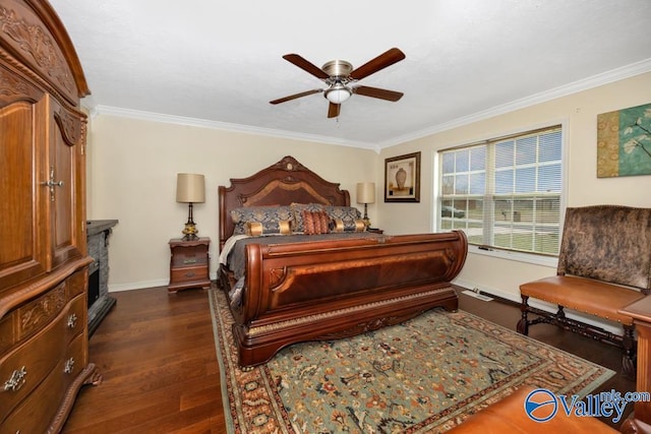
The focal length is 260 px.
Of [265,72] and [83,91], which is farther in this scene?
[265,72]

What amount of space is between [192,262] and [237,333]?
6.02 feet

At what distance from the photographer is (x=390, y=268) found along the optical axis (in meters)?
2.27

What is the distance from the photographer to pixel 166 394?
5.27 ft

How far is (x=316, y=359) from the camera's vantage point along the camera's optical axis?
196cm

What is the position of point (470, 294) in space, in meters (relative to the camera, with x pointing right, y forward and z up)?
(1.85, 3.38, -0.99)

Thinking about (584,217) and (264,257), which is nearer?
(264,257)

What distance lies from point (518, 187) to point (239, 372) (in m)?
3.53

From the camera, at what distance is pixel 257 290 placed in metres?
1.73

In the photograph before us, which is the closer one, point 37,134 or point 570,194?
point 37,134

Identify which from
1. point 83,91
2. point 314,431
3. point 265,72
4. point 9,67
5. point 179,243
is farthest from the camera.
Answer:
point 179,243

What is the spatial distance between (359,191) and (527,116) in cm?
251

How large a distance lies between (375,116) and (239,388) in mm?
3333

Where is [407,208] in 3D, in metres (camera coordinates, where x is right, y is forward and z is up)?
(1.43, 4.62, 0.14)

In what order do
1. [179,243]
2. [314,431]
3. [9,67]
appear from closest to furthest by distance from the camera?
1. [9,67]
2. [314,431]
3. [179,243]

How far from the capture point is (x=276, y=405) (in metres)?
1.52

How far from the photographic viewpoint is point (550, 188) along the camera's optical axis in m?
2.90

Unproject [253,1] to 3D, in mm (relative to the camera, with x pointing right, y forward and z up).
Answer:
(-426, 1569, 1280)

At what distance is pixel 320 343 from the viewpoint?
2.19 m

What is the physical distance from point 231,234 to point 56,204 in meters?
2.67

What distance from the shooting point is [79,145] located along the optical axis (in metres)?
1.59

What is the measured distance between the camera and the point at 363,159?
5121mm

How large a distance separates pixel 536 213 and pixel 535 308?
1064 mm
